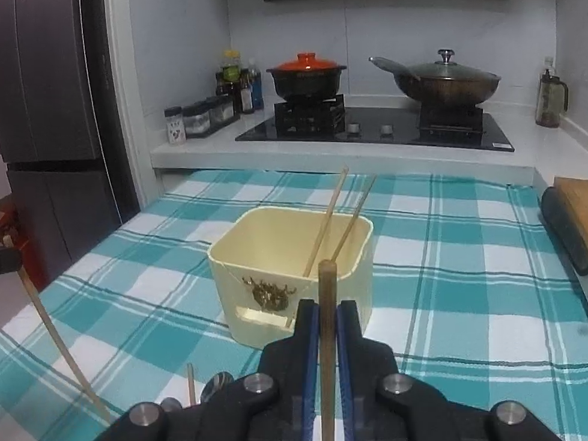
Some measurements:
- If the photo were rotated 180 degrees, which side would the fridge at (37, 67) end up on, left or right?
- Right
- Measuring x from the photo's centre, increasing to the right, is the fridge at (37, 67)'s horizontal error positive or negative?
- Negative
